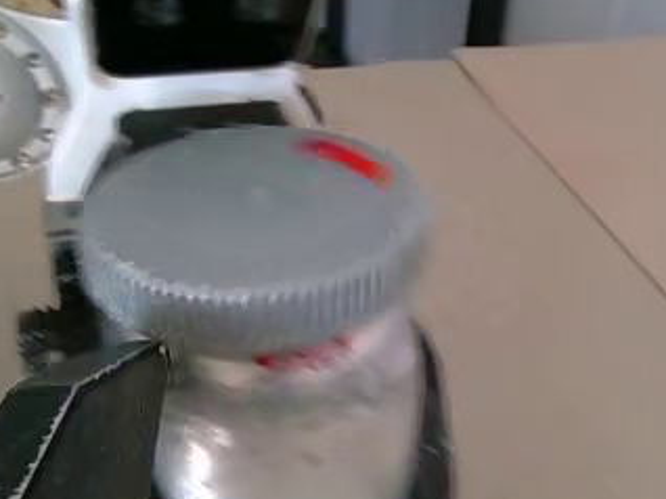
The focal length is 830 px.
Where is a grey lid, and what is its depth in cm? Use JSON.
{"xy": [233, 242], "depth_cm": 10.9}
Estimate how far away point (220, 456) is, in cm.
11.6
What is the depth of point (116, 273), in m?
0.106
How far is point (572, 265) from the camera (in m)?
0.476
